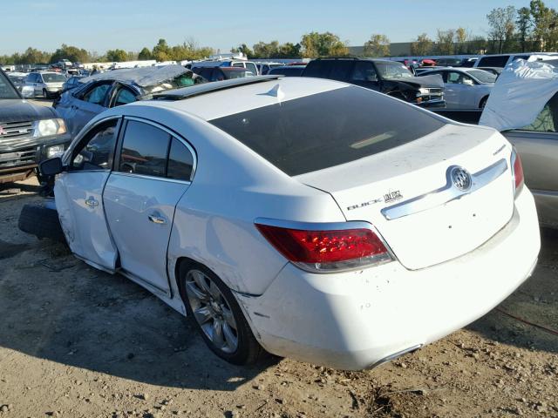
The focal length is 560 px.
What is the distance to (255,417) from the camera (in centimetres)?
291

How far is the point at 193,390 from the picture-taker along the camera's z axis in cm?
319

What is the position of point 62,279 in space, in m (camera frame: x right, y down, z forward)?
(-1.88, 0.62, 4.88)

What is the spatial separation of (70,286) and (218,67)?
1410 cm

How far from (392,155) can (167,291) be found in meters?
1.74

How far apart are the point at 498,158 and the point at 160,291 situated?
91.4 inches

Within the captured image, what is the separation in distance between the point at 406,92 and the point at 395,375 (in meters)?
12.1

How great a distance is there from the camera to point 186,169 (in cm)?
337

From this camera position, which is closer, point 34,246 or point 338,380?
point 338,380

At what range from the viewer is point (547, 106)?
15.2 feet

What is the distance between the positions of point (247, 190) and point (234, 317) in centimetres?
74

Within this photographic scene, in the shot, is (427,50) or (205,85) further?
(427,50)

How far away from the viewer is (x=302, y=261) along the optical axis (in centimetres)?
261

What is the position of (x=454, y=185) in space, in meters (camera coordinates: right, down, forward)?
(0.88, -0.12, 2.82)

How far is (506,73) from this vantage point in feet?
16.7

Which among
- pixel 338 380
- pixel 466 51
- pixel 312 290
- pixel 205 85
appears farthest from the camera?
pixel 466 51

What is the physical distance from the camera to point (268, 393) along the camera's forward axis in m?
3.12

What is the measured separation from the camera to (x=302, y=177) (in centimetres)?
285

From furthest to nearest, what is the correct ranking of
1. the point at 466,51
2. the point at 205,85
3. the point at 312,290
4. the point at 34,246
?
1. the point at 466,51
2. the point at 34,246
3. the point at 205,85
4. the point at 312,290

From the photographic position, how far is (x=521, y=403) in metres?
2.86

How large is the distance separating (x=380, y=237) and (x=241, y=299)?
837 mm

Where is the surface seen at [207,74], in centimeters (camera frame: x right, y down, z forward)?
(-226, -428, 1784)
